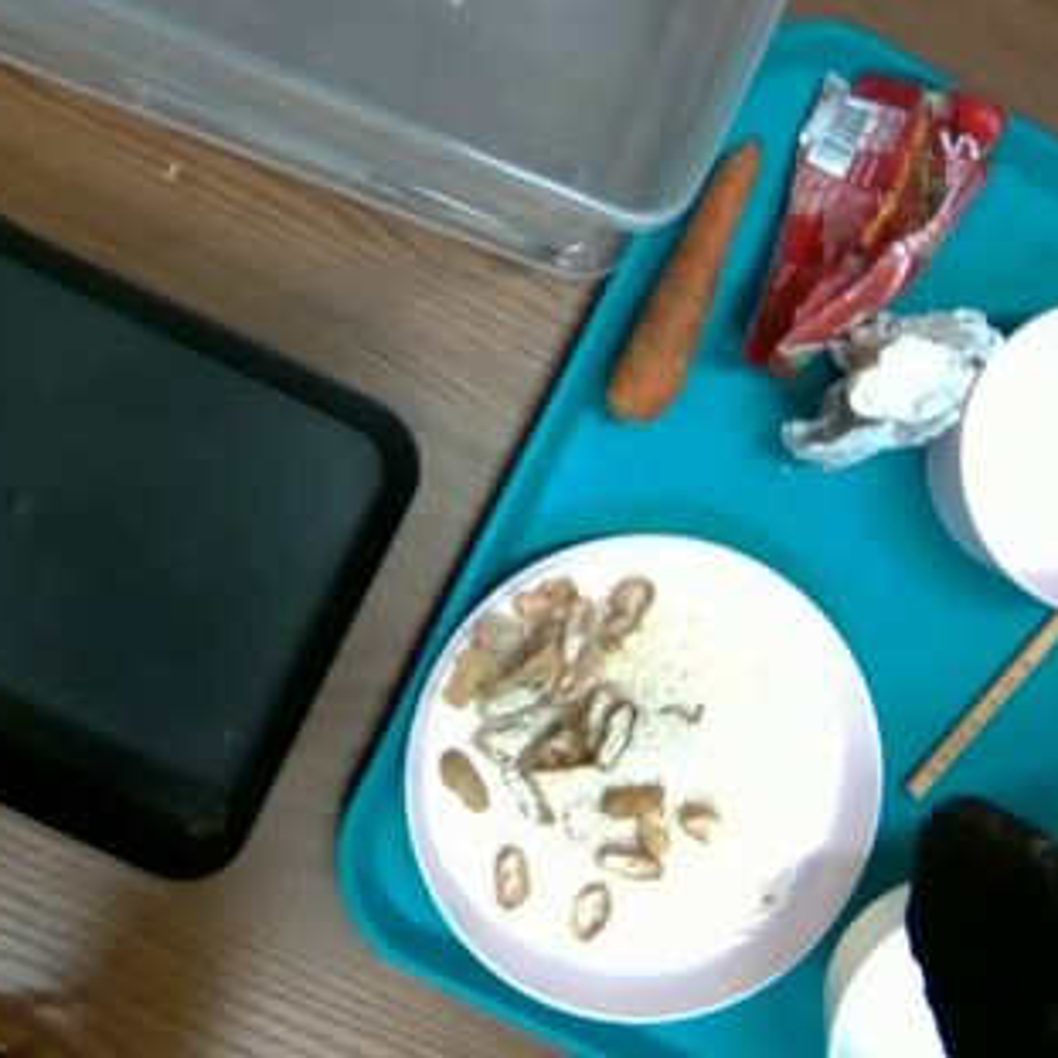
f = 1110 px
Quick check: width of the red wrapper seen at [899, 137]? 5.8 cm
